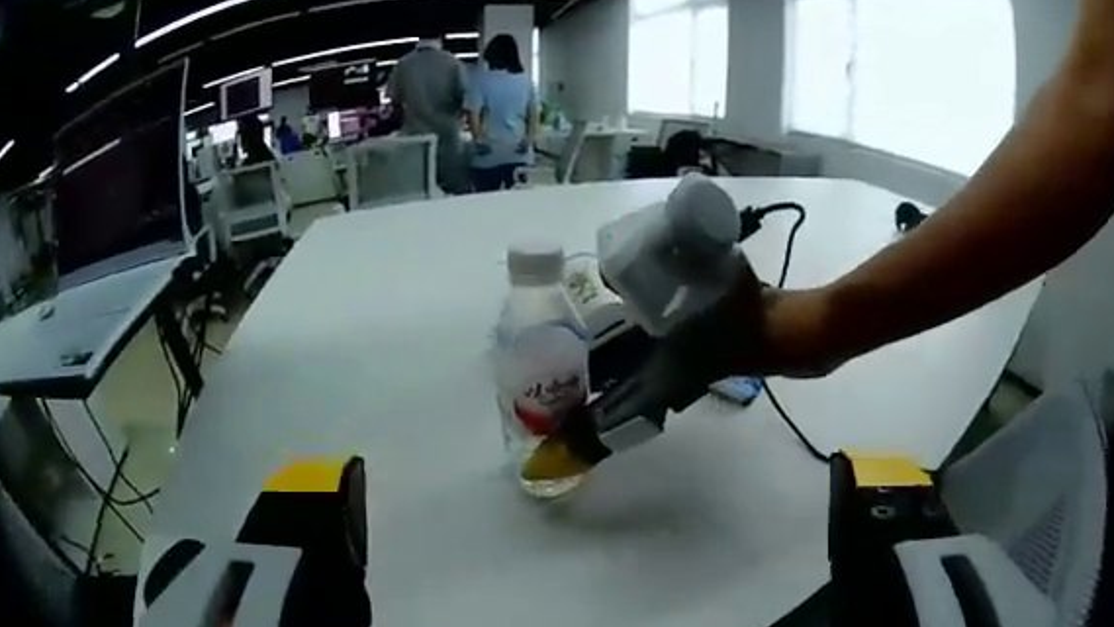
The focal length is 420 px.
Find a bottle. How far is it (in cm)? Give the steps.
Position in the image: (541, 341)
Opposite edges: (496, 358), (586, 358)
Span in pixels = 586 − 496 = 90 px
Physical span ≈ 5.2 cm
Depth = focal length × physical span ÷ span in pixels = 420 × 5.2 ÷ 90 = 24.3 cm
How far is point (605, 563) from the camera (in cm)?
22.2
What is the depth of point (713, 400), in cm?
36.9
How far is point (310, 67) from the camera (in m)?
4.775
